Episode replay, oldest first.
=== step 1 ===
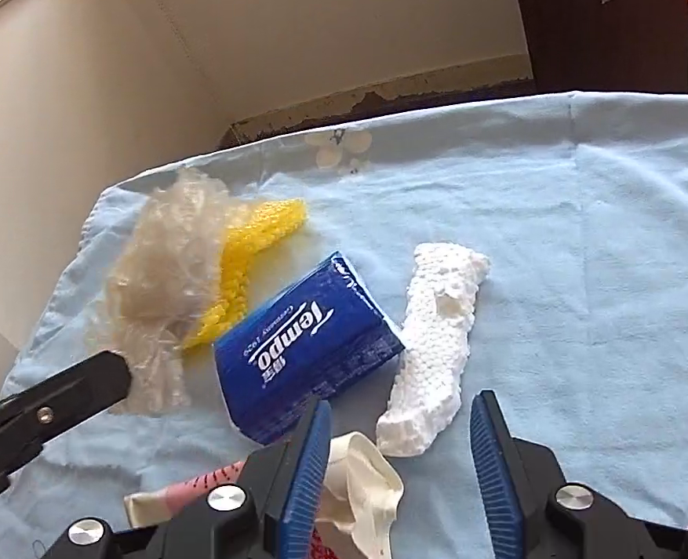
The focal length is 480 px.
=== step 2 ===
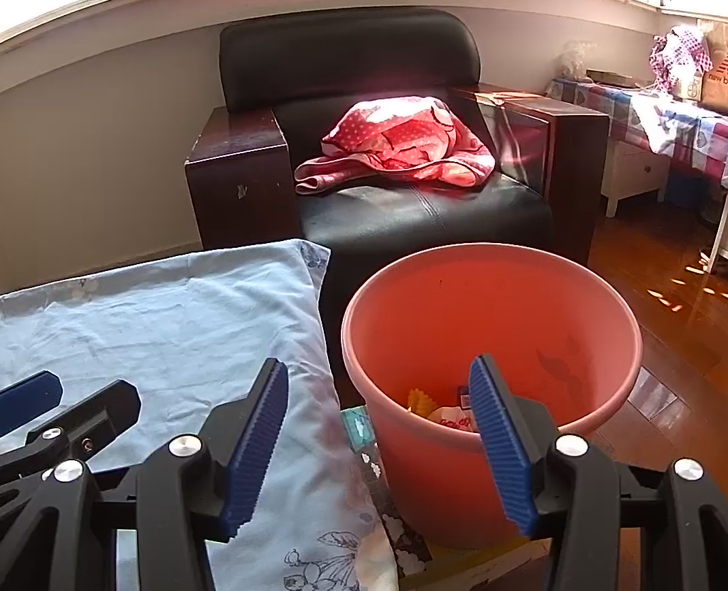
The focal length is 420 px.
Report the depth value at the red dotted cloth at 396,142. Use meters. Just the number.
0.974

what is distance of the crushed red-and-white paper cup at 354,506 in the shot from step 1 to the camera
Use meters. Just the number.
0.134

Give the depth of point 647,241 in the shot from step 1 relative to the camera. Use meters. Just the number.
0.183

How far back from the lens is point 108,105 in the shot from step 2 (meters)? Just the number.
1.053

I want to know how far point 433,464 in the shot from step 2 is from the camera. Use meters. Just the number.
0.242

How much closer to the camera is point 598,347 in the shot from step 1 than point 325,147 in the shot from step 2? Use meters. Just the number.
0.799

